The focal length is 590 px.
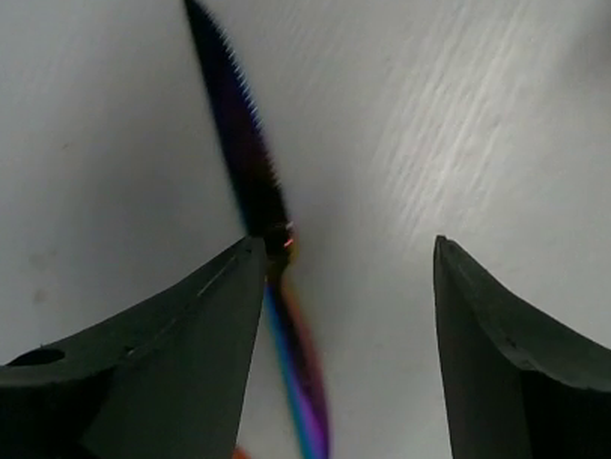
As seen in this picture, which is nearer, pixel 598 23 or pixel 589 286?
pixel 598 23

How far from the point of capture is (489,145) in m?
0.236

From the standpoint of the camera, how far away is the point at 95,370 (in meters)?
0.073

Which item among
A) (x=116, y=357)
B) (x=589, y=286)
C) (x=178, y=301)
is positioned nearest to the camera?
(x=116, y=357)

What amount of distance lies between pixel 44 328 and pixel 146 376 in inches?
8.13

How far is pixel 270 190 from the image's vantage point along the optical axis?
24.5cm

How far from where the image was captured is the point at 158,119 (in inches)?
9.54

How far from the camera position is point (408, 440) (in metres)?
0.265

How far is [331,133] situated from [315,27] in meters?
0.042

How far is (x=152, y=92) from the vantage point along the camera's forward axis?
240mm

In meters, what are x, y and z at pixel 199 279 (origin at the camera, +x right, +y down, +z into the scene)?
(-0.020, 0.009, 0.118)

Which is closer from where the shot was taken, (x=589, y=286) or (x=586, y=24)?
(x=586, y=24)

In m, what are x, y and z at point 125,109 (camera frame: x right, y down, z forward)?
(-0.072, -0.049, 0.242)

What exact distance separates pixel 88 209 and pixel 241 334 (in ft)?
0.476

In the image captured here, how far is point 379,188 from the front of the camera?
9.55 inches

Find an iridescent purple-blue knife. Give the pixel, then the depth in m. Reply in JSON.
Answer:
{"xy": [249, 149], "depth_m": 0.243}

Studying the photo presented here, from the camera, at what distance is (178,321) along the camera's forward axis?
0.095m

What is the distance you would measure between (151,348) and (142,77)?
0.179 meters
